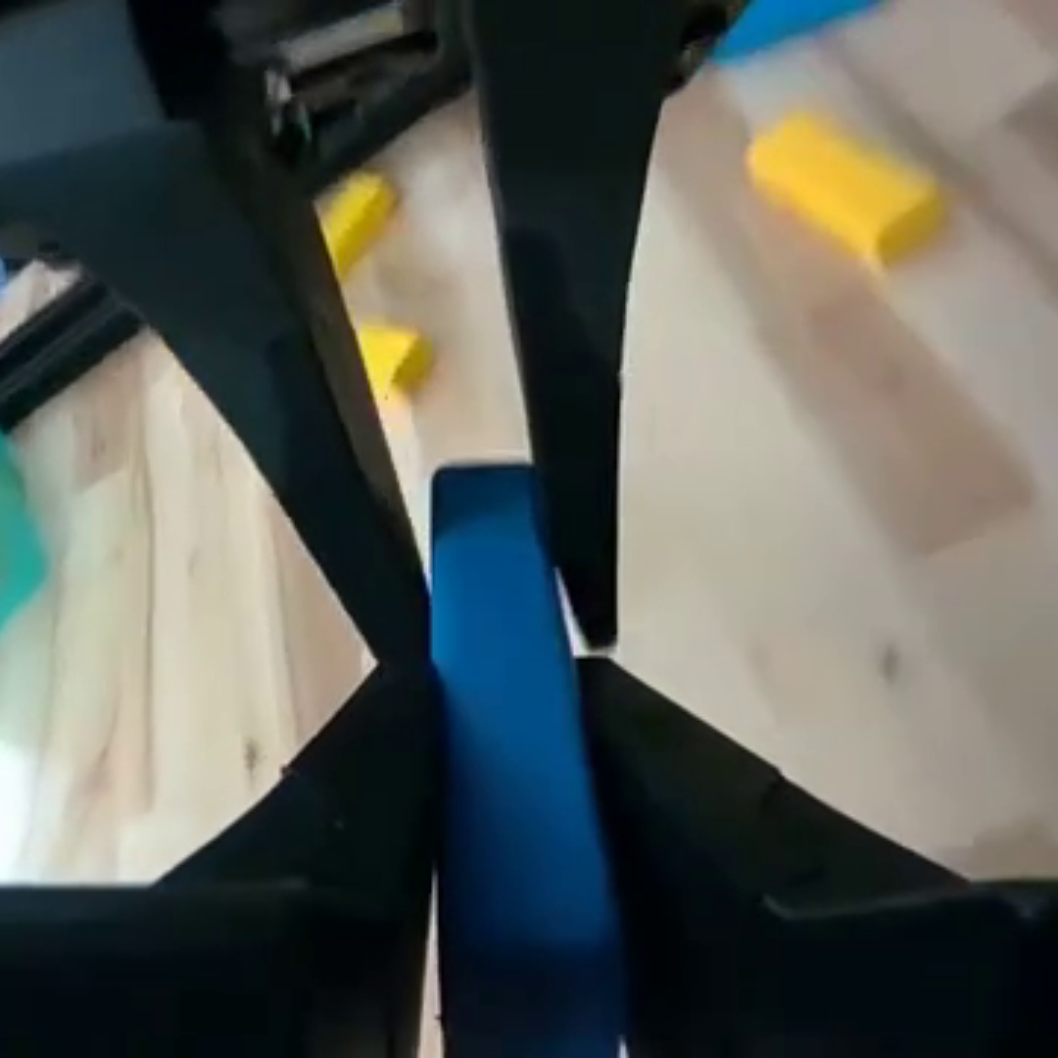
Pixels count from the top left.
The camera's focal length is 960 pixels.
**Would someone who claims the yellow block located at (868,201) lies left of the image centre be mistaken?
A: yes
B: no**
A

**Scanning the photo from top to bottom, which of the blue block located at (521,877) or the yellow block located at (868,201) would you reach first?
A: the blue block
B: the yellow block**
B

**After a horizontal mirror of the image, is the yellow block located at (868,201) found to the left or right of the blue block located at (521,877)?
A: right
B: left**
B

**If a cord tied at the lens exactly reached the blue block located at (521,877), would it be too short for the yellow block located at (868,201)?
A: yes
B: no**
A

